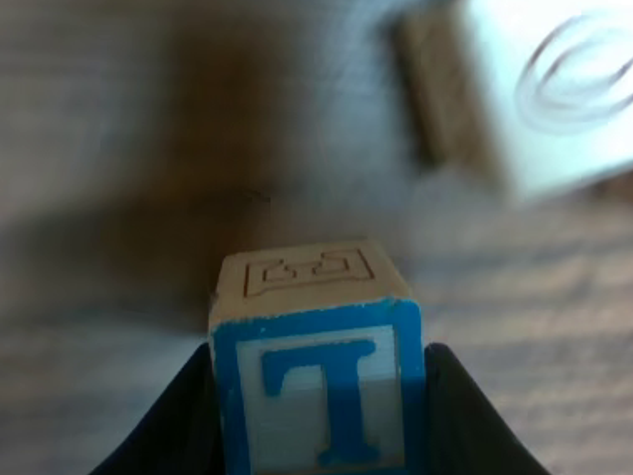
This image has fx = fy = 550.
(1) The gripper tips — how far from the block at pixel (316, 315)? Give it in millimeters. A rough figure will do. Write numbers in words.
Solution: Twenty-six millimetres
